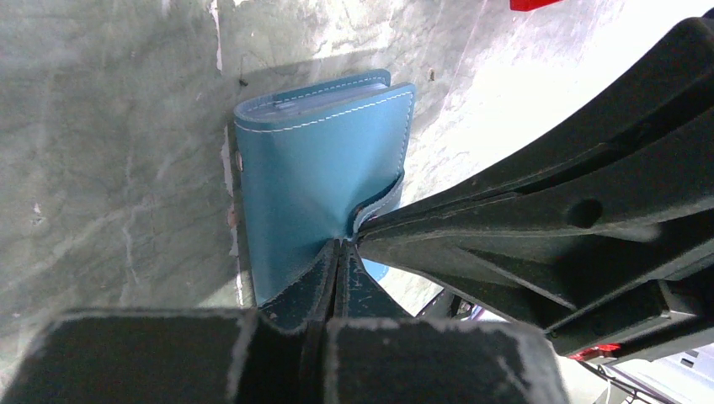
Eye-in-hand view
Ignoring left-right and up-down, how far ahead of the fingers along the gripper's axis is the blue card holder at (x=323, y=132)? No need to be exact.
1 cm
